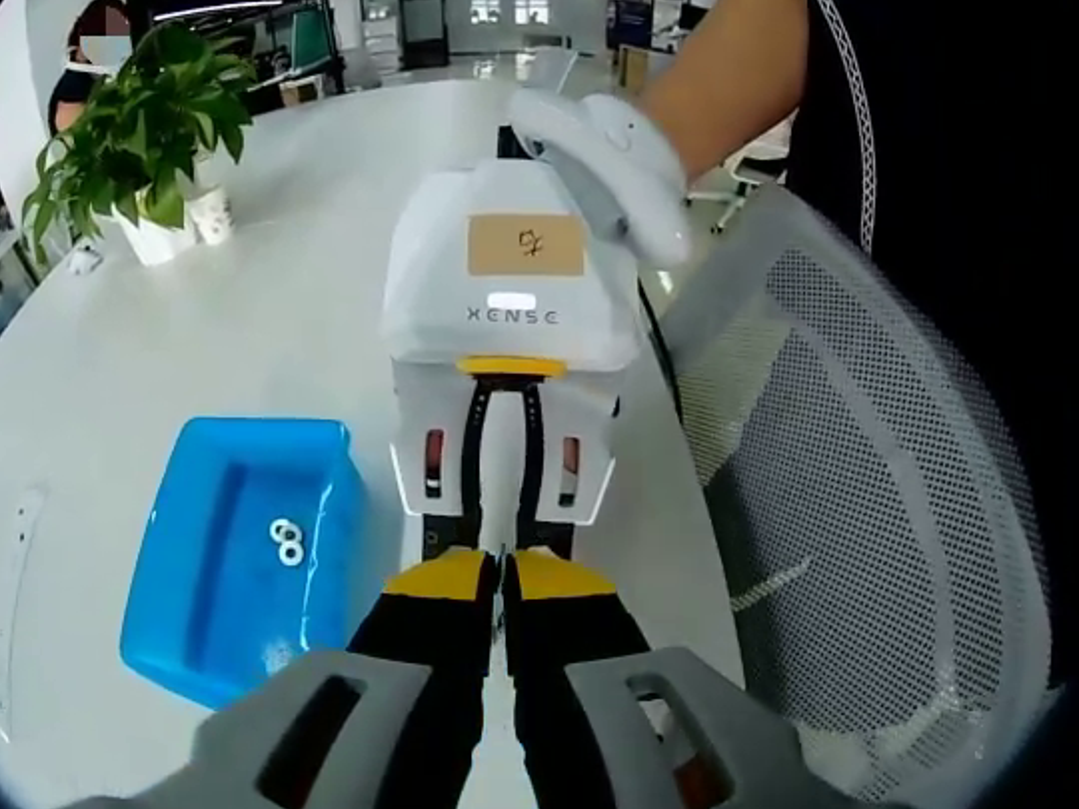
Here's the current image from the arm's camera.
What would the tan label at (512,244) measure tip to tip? 25 mm.
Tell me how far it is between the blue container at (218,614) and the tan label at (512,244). 259 mm.
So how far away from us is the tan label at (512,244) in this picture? 90 mm.
